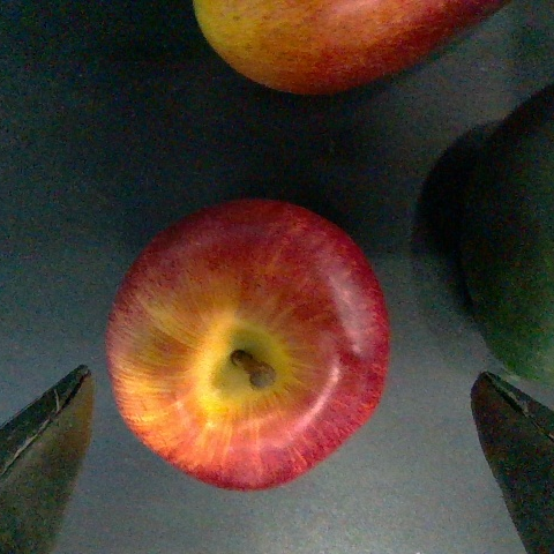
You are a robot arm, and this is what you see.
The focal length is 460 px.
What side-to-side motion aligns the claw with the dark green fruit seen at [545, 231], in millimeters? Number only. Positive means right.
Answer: 74
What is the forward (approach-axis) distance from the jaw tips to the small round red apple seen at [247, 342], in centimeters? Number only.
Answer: 1.1
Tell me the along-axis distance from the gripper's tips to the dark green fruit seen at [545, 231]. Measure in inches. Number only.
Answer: 1.5
